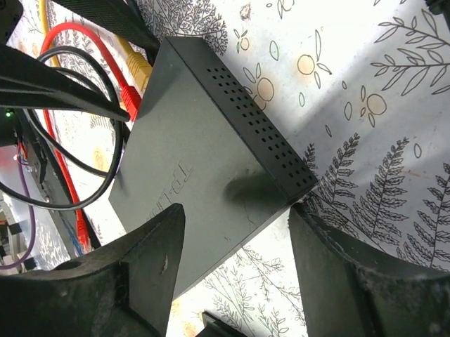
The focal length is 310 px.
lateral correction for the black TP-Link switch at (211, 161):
Left: 0.5 in.
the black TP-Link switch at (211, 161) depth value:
5.8 in.
